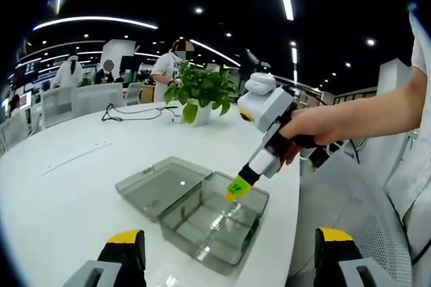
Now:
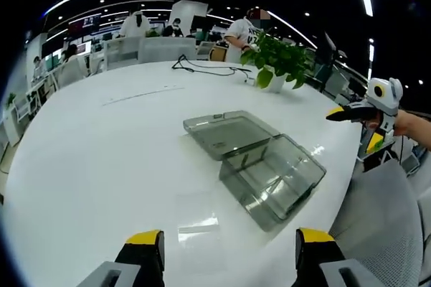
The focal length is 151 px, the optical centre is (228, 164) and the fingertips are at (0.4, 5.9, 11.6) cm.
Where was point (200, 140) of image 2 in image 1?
[134, 203]
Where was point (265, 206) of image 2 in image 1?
[213, 258]
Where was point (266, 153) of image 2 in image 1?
[203, 196]
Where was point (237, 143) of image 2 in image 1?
[170, 198]
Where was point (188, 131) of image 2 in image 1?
[122, 195]
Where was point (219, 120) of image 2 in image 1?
[150, 174]
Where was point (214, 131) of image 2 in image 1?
[147, 188]
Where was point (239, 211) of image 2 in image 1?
[193, 264]
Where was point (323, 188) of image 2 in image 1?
[270, 212]
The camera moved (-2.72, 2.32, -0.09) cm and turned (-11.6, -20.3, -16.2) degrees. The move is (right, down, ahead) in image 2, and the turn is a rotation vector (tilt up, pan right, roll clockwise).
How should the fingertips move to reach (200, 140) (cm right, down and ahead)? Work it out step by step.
Same point in image 1: (134, 203)
Lens distortion: too large to triangulate
Depth by eye ≈ 23.7 cm
Right of the camera = (x − centre x) × depth / focal length = (200 − 228) × 23.7 / 151 = -4.4 cm
Down from the camera = (y − centre y) × depth / focal length = (140 − 164) × 23.7 / 151 = -3.8 cm
Offset = (right, down, depth) − fingertips = (-4.4, -3.8, 23.7) − (0.4, 5.9, 11.6) = (-4.8, -9.7, 12.1) cm
If I closed now, would that point be between the fingertips? no
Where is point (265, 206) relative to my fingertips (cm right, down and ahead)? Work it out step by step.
Same point in image 1: (213, 258)
Lens distortion: too large to triangulate
Depth by eye ≈ 16.3 cm
Right of the camera ≈ 4.2 cm
Down from the camera ≈ 4.8 cm
Offset = (right, down, depth) − fingertips = (4.2, 4.8, 16.3) − (0.4, 5.9, 11.6) = (3.8, -1.1, 4.7) cm
If I closed now, would that point be between the fingertips? no
